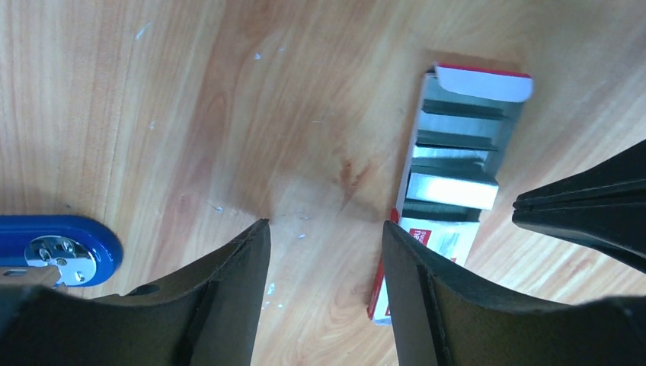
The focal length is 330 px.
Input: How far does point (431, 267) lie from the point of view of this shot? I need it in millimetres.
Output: 91 mm
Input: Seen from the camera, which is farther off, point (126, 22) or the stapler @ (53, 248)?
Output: The stapler @ (53, 248)
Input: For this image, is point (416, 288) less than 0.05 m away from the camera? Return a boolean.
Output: False
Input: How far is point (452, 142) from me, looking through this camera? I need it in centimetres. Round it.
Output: 14 cm
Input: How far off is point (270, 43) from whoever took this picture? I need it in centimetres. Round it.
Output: 12 cm
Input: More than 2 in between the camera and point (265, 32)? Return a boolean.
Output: True
